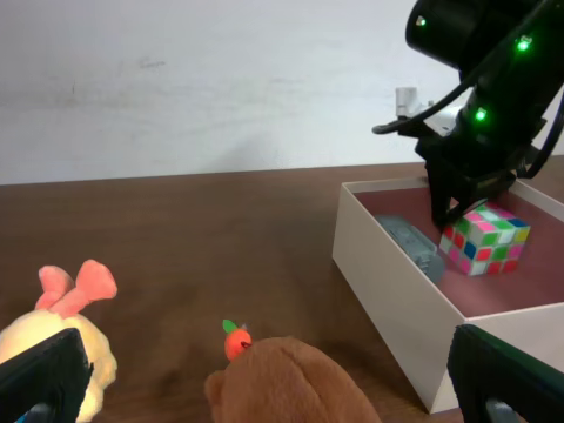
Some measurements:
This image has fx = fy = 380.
Question: Work out how the tool tip must move in its own frame to touch the brown plush.
A) 0.2 inches to the right, 3.4 inches up, 2.4 inches forward B) 0.2 inches to the right, 3.4 inches down, 2.4 inches forward
Answer: B

